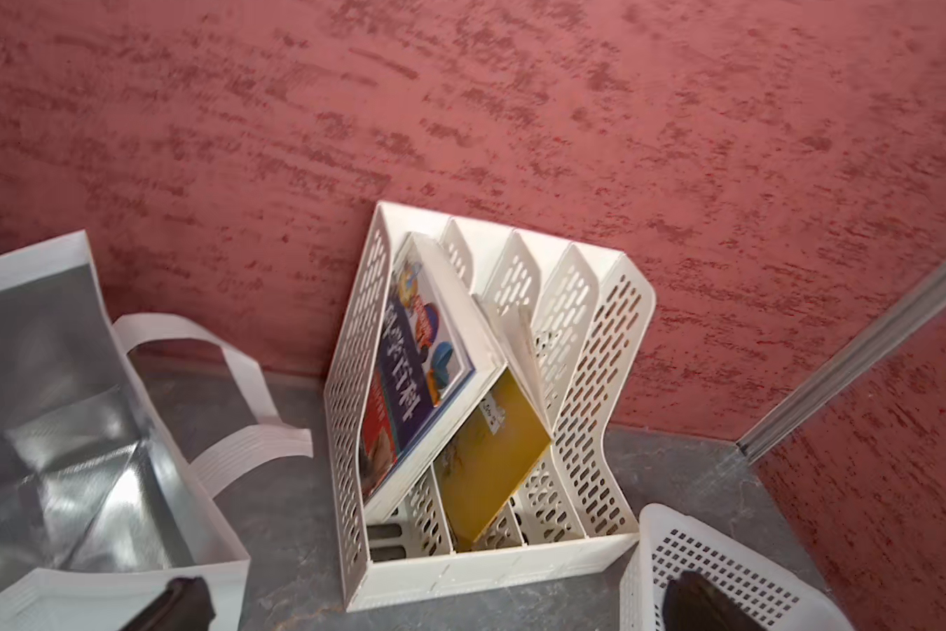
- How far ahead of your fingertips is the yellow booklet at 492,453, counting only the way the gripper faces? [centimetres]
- 27.9 cm
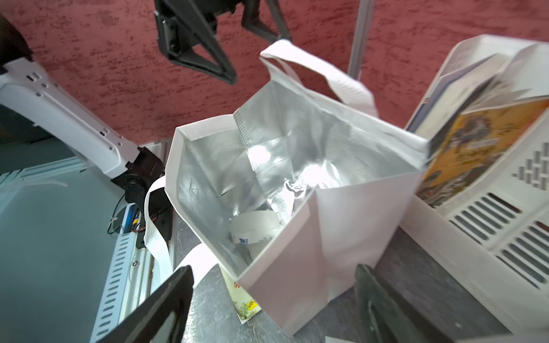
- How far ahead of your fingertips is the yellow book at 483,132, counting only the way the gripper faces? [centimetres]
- 23.5 cm
